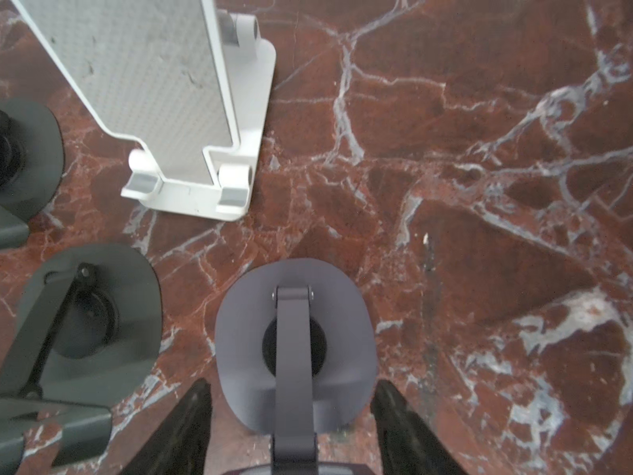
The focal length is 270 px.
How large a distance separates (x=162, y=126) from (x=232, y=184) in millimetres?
41

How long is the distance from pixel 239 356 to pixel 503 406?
0.13 meters

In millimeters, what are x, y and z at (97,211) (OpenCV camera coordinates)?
(-131, -14, 147)

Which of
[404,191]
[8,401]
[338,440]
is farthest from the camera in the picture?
[404,191]

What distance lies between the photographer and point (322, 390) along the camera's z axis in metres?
0.13

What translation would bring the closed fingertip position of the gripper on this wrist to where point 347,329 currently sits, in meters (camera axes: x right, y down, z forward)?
(0.027, -0.007, 0.047)

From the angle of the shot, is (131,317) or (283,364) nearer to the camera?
(283,364)

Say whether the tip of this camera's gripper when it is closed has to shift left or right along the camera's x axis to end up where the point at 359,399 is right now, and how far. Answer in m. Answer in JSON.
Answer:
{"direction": "right", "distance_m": 0.032}

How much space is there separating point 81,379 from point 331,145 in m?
0.18

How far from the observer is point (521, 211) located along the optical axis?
6.38 inches

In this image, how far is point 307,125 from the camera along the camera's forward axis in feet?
0.54

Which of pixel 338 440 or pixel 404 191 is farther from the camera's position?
pixel 404 191

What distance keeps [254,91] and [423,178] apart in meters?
0.11

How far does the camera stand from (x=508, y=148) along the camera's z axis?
0.554ft

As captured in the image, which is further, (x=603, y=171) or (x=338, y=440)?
(x=603, y=171)

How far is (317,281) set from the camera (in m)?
0.14

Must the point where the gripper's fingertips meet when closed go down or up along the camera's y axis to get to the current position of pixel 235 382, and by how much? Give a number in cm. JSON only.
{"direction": "down", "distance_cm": 1.9}

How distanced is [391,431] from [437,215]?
11.5cm

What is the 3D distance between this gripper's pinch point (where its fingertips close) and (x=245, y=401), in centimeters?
5.3

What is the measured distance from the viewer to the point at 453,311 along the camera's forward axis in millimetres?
149

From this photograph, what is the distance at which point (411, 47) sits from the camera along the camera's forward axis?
0.18 meters

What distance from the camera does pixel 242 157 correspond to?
0.480 ft

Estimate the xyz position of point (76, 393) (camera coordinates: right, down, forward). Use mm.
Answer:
(-127, 77, 128)

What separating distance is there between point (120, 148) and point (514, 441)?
26.1 cm

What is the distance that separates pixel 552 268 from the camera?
0.515 ft

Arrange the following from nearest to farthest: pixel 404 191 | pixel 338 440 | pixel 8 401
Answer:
pixel 8 401 < pixel 338 440 < pixel 404 191

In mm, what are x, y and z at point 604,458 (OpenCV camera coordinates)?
(135, 98, 141)
